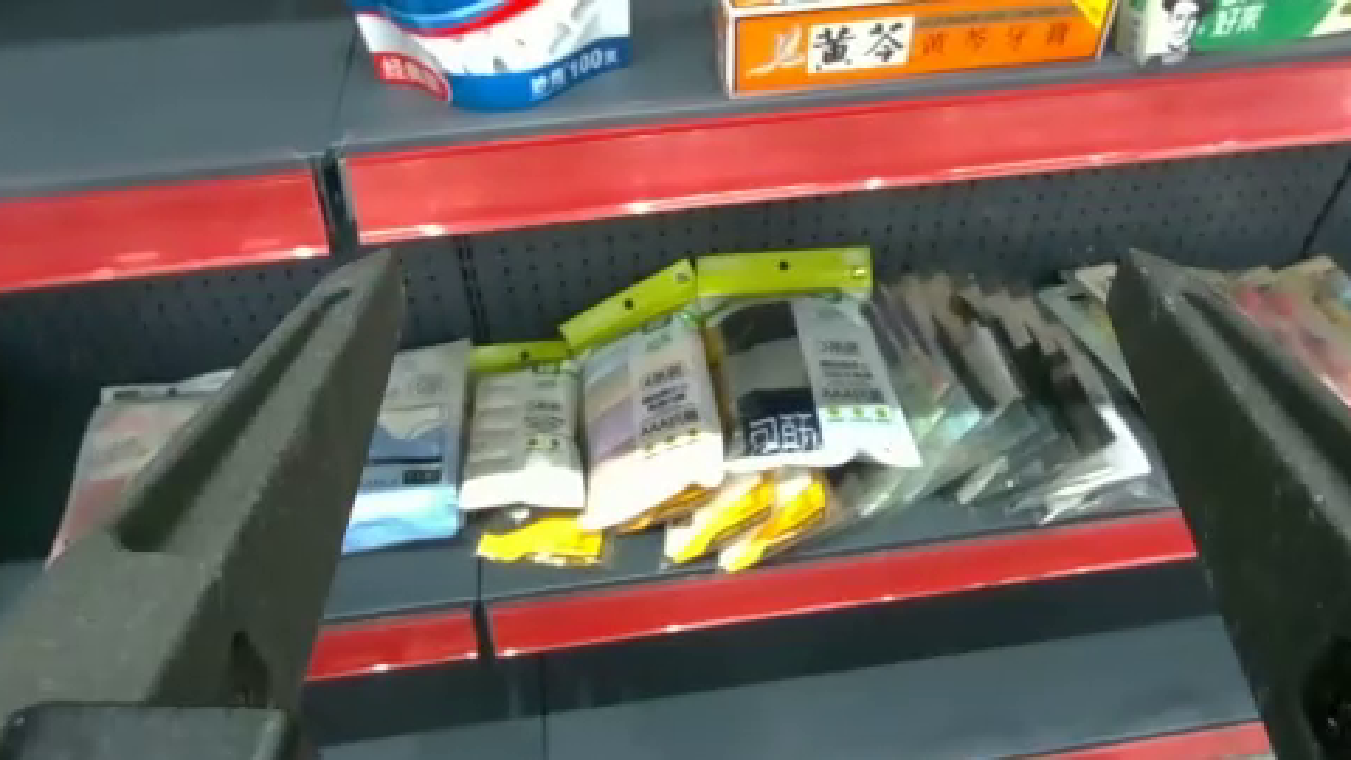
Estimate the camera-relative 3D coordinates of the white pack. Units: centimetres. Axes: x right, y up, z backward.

[-11.5, -12.0, -74.1]

